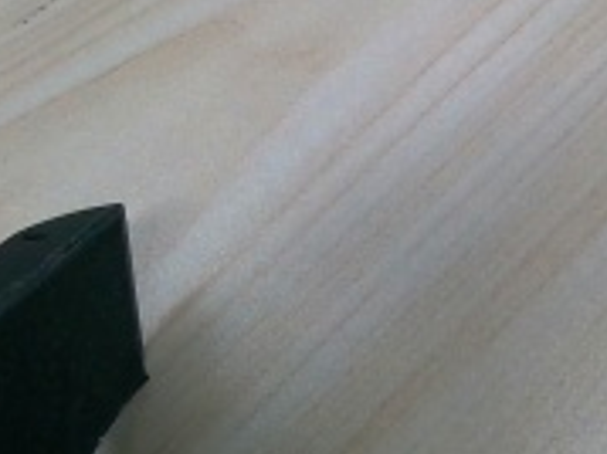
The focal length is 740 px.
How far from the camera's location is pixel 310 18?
122 millimetres

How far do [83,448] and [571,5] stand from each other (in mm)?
96

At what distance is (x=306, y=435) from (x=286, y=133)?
0.04 m

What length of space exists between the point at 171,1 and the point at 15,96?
29 millimetres

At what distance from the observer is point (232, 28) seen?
124 mm

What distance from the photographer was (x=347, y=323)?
0.10 meters

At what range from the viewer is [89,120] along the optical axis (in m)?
0.12

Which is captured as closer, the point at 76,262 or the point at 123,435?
the point at 76,262

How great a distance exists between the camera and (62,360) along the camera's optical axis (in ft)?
0.26

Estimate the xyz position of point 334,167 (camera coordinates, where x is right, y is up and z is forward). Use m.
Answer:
(0.005, 0.009, 0.111)

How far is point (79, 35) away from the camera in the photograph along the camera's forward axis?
128 mm

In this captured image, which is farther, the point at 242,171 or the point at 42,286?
the point at 242,171

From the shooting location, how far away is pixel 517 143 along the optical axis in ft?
0.35

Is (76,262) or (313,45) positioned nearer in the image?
(76,262)

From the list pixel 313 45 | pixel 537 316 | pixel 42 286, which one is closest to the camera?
pixel 42 286

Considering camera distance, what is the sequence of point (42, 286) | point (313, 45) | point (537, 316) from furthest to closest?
point (313, 45) > point (537, 316) > point (42, 286)

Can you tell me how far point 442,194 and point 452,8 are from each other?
0.114 ft

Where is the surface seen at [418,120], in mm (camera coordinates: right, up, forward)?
(18, 16, 112)

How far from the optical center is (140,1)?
0.13 metres

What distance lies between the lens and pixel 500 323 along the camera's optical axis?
0.10m

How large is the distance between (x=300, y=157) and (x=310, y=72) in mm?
15

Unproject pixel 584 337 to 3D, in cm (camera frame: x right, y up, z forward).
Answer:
(3.8, -1.5, 9.4)

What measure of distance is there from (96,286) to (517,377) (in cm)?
5.2
